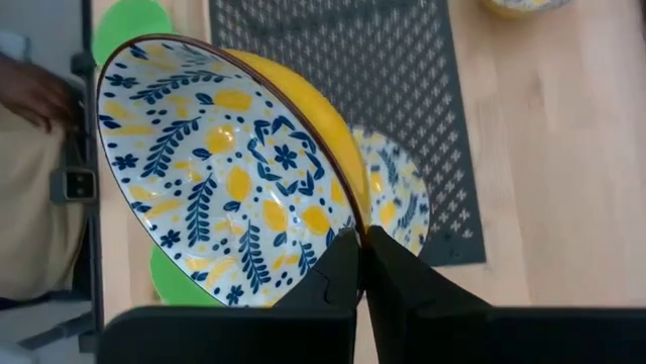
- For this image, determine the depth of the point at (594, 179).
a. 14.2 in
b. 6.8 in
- a. 14.2 in
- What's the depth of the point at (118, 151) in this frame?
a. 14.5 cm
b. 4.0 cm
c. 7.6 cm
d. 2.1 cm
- a. 14.5 cm
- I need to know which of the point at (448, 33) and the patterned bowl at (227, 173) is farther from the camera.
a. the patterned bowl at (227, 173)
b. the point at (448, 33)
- b. the point at (448, 33)
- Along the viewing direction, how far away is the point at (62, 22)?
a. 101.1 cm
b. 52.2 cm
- b. 52.2 cm
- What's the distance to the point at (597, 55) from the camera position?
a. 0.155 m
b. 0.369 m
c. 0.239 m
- b. 0.369 m
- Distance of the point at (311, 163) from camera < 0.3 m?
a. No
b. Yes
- b. Yes
